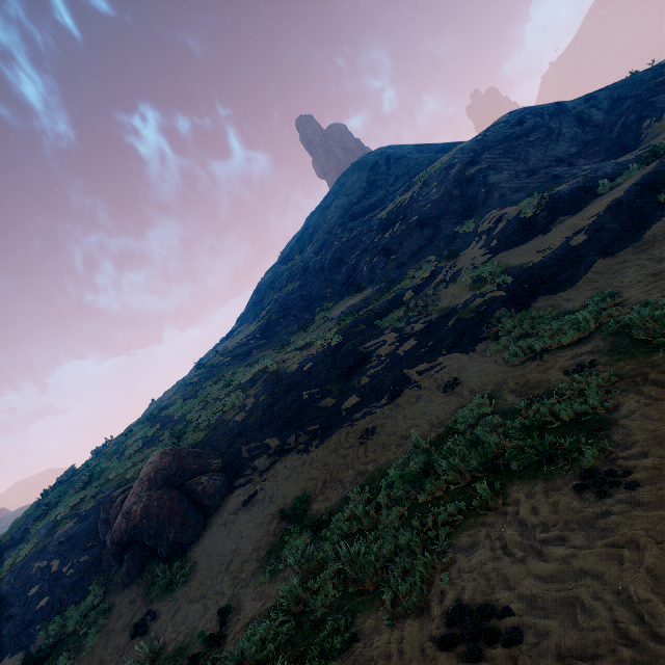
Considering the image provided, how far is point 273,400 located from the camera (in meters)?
14.0

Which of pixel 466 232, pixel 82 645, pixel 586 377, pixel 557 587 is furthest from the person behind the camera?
pixel 466 232

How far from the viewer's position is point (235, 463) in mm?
12047

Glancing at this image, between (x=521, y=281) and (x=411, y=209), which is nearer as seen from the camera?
(x=521, y=281)

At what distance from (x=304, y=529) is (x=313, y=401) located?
5.77m

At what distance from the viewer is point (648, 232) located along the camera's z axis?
9.96 metres

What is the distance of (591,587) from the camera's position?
8.56 feet

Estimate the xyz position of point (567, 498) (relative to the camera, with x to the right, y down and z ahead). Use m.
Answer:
(2.59, 1.82, 3.65)

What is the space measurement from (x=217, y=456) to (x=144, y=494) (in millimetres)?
2709

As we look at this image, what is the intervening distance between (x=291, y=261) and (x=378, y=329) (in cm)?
2902

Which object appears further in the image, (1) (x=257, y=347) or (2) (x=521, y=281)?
(1) (x=257, y=347)

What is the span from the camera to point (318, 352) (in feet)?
49.4

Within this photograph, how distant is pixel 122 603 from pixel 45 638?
3.22 metres

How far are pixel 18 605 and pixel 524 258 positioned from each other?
22.1 metres

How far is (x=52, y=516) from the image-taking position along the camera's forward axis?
618 inches

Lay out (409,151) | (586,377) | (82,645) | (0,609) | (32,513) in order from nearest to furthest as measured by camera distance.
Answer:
(586,377), (82,645), (0,609), (32,513), (409,151)

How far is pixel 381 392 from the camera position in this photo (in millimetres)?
11297

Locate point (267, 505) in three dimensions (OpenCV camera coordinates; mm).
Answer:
(-1808, 4817, 9258)

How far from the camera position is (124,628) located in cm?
816

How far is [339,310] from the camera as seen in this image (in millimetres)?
20703

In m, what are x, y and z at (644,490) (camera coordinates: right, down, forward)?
(2.99, 1.52, 3.18)

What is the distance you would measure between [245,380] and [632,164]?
20.7 meters

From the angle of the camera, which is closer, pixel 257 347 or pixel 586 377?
pixel 586 377
